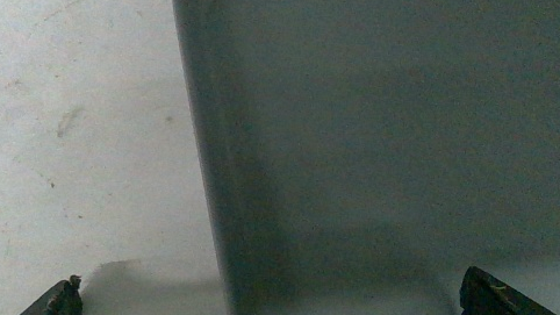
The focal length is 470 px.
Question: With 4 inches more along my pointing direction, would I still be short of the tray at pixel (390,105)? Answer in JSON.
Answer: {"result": false}

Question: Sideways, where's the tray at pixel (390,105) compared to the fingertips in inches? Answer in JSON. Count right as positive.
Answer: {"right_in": 1.6}

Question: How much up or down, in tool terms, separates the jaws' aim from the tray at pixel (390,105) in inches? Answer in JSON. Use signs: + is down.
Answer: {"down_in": -0.8}

